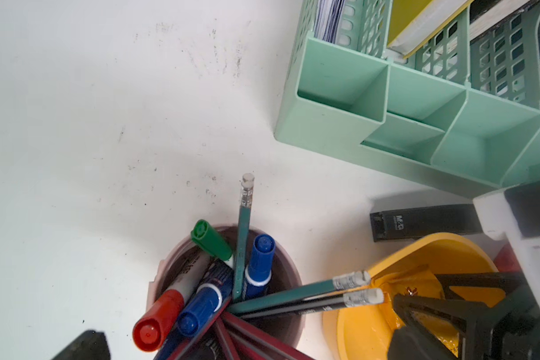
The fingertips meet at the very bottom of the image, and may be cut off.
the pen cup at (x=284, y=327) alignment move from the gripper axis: 2.1 centimetres right, 8.4 centimetres down
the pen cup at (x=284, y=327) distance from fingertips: 11.1 centimetres
